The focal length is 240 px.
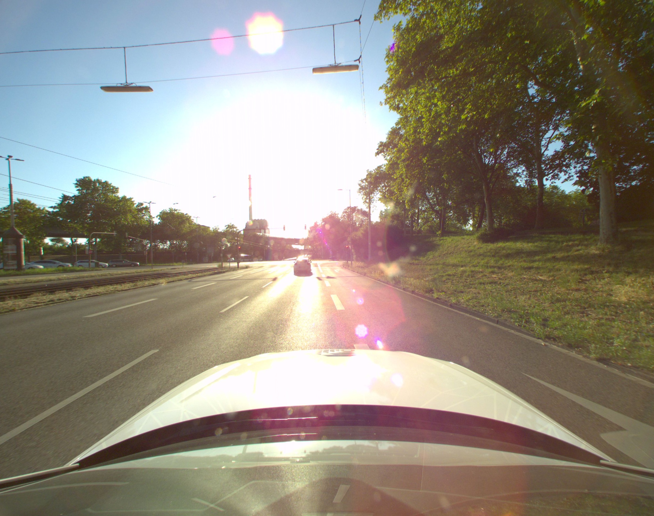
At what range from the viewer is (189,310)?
7.48 meters

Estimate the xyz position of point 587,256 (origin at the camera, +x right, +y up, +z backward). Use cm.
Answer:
(1028, 0, -985)

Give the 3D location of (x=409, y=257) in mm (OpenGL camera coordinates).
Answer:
(7888, -104, -24683)

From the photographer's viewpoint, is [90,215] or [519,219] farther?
[90,215]

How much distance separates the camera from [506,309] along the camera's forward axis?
6433 mm

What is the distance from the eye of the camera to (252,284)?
14.3 meters

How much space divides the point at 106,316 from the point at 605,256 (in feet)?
55.1

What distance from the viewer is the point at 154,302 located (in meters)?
8.66

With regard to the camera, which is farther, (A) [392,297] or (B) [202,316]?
(A) [392,297]

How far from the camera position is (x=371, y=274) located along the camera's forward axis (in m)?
18.8

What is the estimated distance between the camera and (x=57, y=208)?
175 feet

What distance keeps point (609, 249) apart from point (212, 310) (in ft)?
48.7

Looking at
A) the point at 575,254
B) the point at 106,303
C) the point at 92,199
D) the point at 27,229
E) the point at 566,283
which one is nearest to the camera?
the point at 566,283

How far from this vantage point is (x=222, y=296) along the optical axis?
9.93 metres

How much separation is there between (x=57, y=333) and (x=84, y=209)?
61.7 meters

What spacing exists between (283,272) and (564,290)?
20.7 metres

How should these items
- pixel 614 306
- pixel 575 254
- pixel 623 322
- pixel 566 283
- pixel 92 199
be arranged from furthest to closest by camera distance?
1. pixel 92 199
2. pixel 575 254
3. pixel 566 283
4. pixel 614 306
5. pixel 623 322

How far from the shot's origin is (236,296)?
9.95m

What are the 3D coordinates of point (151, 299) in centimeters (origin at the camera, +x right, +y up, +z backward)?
(-710, -165, -962)

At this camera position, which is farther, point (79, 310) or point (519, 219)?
point (519, 219)

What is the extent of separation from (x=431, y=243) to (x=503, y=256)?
45.7ft

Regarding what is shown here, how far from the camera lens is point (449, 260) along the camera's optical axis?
59.0ft

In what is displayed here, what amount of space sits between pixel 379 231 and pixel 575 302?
3292 cm
